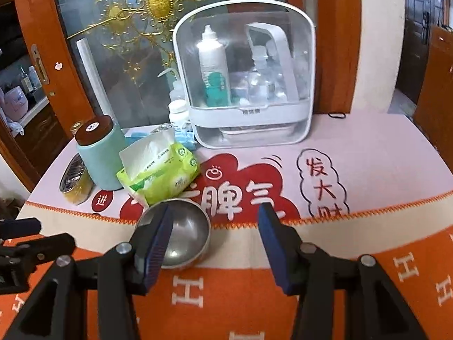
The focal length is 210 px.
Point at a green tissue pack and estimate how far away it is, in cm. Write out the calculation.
Position in the image: (159, 167)
Endpoints: (126, 189), (186, 148)
Span in pixels = √((186 - 126)² + (189 - 148)²) = 73 px
Real span ≈ 13.4 cm
Distance = focal length · real span / span in pixels = 210 · 13.4 / 73 = 38.5 cm
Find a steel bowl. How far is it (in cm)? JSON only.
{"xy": [189, 237], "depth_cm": 28.7}
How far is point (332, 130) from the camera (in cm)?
47.0
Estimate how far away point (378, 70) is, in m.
0.426
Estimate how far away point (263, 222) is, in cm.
11.1
